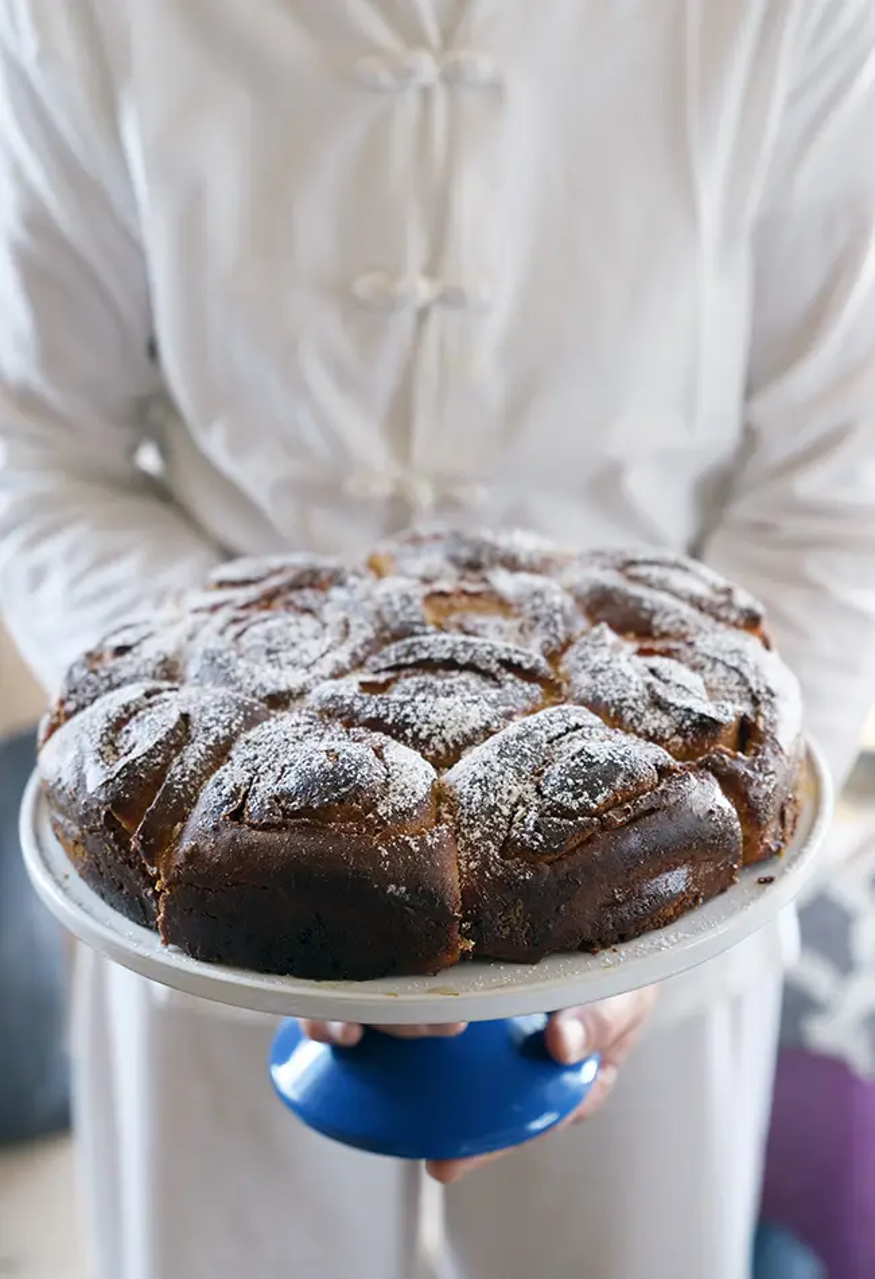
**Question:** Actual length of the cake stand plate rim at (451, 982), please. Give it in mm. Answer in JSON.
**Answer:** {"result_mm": 253}

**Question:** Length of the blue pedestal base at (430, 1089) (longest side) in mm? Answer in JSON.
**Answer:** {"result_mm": 127}

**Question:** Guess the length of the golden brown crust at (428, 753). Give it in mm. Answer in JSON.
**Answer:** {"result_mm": 272}

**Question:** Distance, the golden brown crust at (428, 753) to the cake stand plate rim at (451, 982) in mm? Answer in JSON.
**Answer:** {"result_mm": 83}

